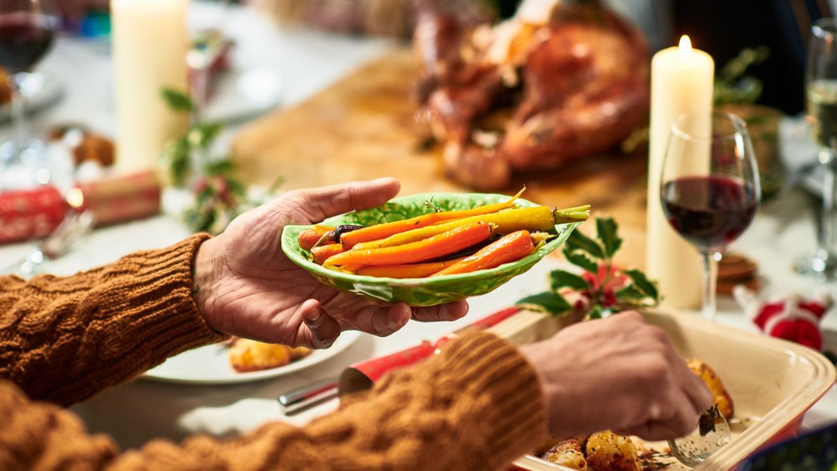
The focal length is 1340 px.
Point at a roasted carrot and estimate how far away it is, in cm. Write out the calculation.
Location: (497, 220)
Opposite edges: (352, 248), (588, 209)
Size in the image = √((588 - 352)² + (248 - 209)²) = 239 px
Actual size ≈ 18.0 cm
Distance from the camera = focal length × actual size / size in the image = 1340 × 18.0 / 239 = 100.9 cm
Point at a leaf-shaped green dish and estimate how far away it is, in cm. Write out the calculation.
Location: (418, 286)
Opposite edges: (284, 253), (568, 235)
Size in the image = √((568 - 284)² + (253 - 235)²) = 285 px
Actual size ≈ 20.6 cm
Distance from the camera = focal length × actual size / size in the image = 1340 × 20.6 / 285 = 96.9 cm
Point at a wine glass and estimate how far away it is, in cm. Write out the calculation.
Location: (710, 188)
Opposite edges: (708, 110), (710, 318)
Size in the image = √((710 - 708)² + (318 - 110)²) = 208 px
Actual size ≈ 18.0 cm
Distance from the camera = focal length × actual size / size in the image = 1340 × 18.0 / 208 = 116.0 cm
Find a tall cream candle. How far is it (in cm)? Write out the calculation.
Location: (668, 104)
Opposite edges: (668, 305), (683, 36)
Size in the image = √((683 - 668)² + (305 - 36)²) = 269 px
Actual size ≈ 25.5 cm
Distance from the camera = focal length × actual size / size in the image = 1340 × 25.5 / 269 = 127.0 cm
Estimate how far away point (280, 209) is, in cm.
112.9
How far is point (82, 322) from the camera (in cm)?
111.0
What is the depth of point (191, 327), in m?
1.120
